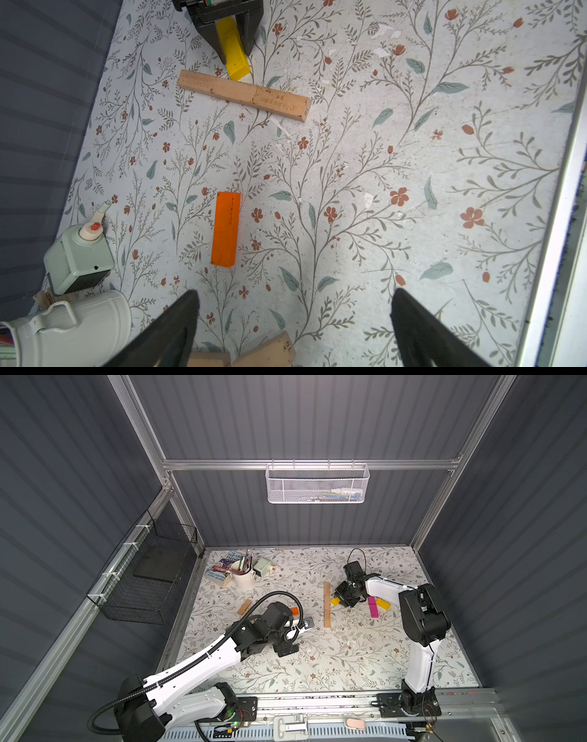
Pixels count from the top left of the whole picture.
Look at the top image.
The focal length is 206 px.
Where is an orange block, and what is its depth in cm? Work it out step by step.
Location: (226, 233)
Edge pixels: (214, 228), (237, 231)
Size in the image = √((237 - 214)² + (231 - 228)²) = 23 px
Actual size ≈ 3.2 cm
Depth = focal length × actual size / size in the image = 206 × 3.2 / 23 = 28.7 cm
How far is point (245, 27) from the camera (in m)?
0.251
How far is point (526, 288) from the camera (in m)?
0.173
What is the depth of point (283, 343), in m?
0.227
